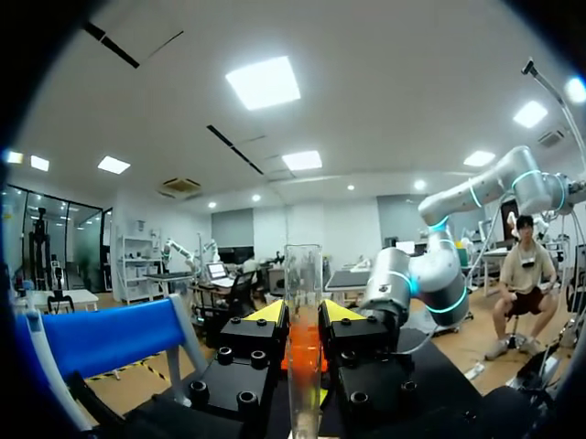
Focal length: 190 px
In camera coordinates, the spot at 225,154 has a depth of 8.9ft.
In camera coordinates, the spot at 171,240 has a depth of 7.4ft.
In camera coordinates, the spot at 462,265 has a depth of 6.0ft.
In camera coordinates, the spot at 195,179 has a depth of 11.3ft.
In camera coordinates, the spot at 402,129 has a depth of 7.3ft.
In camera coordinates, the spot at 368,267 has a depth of 9.0ft.
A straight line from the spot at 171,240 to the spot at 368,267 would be 9.4ft long.
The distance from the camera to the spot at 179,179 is 10.6ft.
